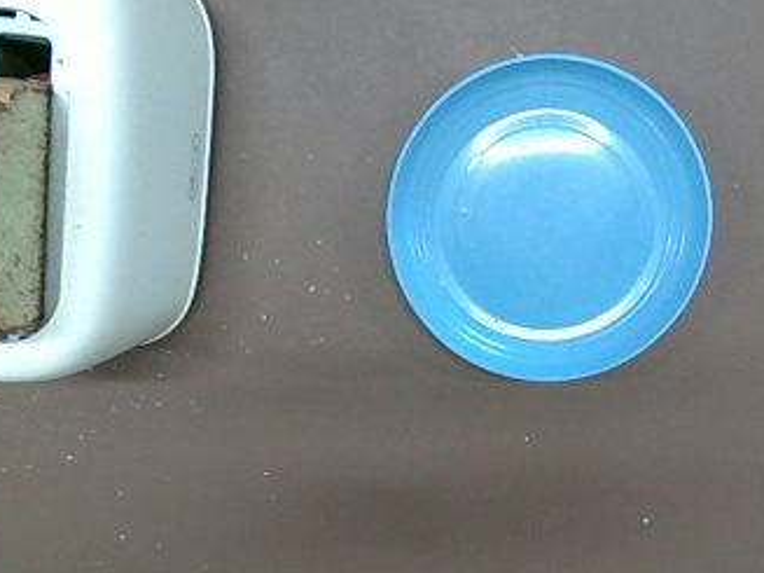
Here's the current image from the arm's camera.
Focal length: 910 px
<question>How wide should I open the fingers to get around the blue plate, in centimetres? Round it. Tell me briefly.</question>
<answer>Side to side, the width of the blue plate is about 20 cm.</answer>
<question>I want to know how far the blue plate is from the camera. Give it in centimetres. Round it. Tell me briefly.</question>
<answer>The camera sees the blue plate at a depth of 57 cm.</answer>
